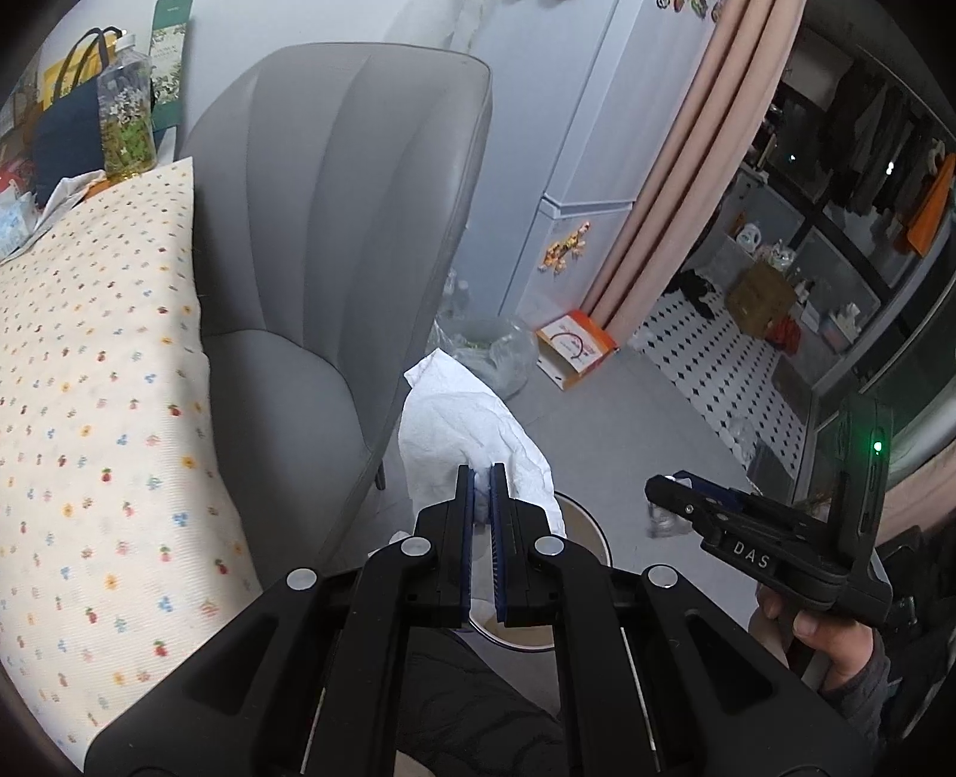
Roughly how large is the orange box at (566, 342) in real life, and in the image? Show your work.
True span ≈ 21.7 cm
Opposite edges: (550, 323), (591, 371)
Apparent span = √((591 − 550)² + (371 − 323)²) = 63 px
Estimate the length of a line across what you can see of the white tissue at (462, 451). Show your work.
True span ≈ 4.6 cm
Opposite edges: (404, 465), (527, 436)
Apparent span = √((527 − 404)² + (465 − 436)²) = 126 px
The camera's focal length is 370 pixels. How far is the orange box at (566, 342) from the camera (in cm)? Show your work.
Distance from the camera = focal length × true span ÷ apparent span = 370 × 21.7 ÷ 63 = 127.4 cm
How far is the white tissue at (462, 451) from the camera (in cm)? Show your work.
Distance from the camera = focal length × true span ÷ apparent span = 370 × 4.6 ÷ 126 = 13.5 cm
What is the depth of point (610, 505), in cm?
99.4
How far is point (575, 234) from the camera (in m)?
0.911
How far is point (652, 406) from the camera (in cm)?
128.5
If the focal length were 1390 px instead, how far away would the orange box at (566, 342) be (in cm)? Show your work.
Distance from the camera = focal length × true span ÷ apparent span = 1390 × 21.7 ÷ 63 = 478.8 cm
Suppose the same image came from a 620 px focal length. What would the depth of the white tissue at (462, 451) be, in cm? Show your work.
Distance from the camera = focal length × true span ÷ apparent span = 620 × 4.6 ÷ 126 = 22.6 cm
